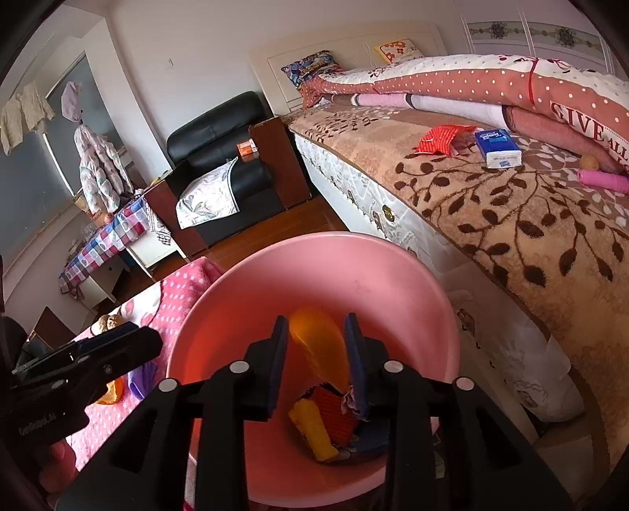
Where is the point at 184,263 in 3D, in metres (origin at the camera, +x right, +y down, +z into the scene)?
(-0.882, 0.030, 1.465)

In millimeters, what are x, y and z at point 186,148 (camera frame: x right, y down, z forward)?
(-957, -823, 1485)

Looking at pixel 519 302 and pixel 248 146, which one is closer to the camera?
pixel 519 302

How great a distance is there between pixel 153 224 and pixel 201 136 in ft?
2.422

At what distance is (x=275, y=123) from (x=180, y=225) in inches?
31.06

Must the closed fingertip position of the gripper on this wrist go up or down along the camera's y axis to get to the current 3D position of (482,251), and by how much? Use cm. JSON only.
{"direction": "up", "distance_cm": 4.4}

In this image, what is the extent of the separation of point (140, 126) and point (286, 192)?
4.596ft

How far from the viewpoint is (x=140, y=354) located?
0.319 ft

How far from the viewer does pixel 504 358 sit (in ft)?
0.716

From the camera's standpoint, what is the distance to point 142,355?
3.86 inches

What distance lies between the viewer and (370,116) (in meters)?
0.612

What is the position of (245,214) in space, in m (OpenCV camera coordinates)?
(-0.407, -0.264, 1.355)

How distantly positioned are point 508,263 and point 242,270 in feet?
0.859

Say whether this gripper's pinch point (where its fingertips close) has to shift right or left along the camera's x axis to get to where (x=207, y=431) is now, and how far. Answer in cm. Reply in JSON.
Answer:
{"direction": "left", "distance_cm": 3.0}

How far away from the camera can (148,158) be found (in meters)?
1.506

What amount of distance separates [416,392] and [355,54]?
209.2 cm

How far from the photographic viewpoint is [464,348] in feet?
1.049

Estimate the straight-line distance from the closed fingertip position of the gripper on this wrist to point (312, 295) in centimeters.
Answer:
14.0

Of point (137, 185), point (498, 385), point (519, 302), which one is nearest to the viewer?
point (519, 302)

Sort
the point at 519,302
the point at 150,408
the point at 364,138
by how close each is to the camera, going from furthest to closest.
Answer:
the point at 364,138 > the point at 519,302 > the point at 150,408

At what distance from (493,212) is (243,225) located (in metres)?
1.350

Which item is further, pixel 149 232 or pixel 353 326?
pixel 149 232

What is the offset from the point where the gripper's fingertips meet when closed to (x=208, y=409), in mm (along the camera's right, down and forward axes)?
(-32, 8, -73)

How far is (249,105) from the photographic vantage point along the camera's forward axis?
1.451 metres

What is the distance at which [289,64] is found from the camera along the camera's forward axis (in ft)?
4.382

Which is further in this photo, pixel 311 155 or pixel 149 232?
pixel 149 232

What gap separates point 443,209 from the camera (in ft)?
0.851
